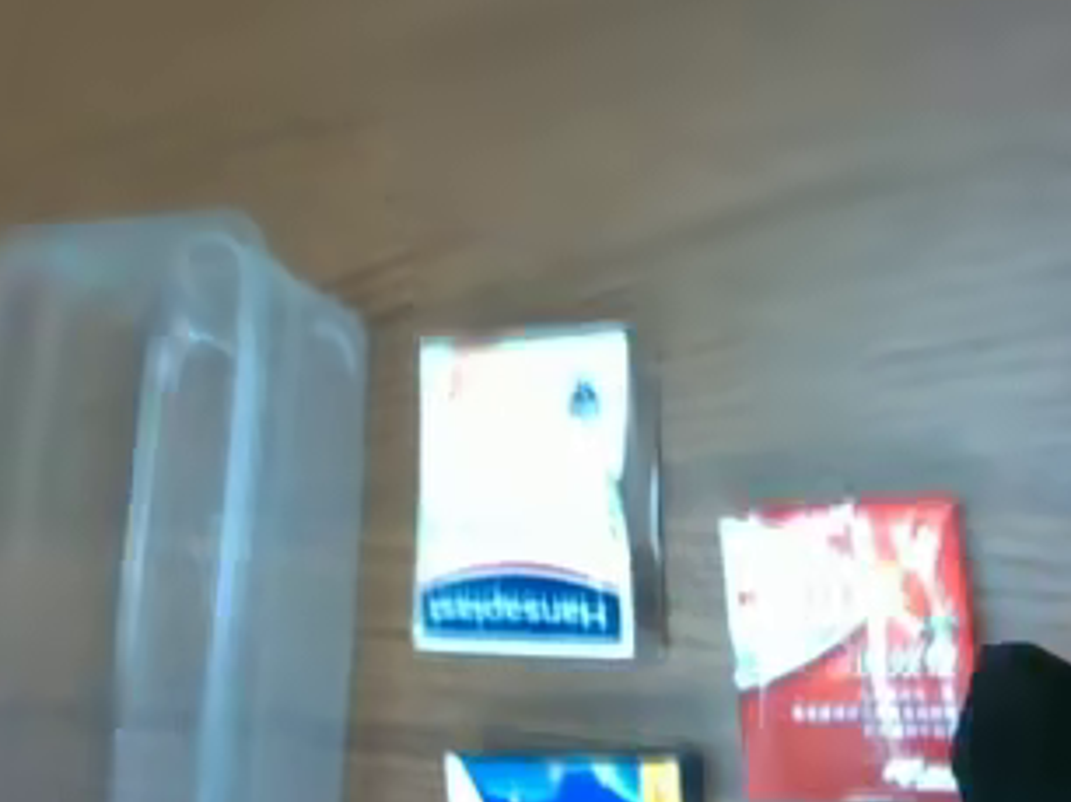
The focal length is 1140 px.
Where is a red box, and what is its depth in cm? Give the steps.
Position in the image: (845, 572)
Edge pixels: (841, 504), (866, 800)
Apparent span = √((866 − 841)² + (800 − 504)²) = 297 px
True span ≈ 8.7 cm
Distance = focal length × true span / apparent span = 1140 × 8.7 / 297 = 33.4 cm
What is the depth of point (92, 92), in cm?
60.5
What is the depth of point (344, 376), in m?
0.469
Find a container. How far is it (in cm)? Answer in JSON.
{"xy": [120, 789], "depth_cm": 49.0}
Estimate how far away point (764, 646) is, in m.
0.354
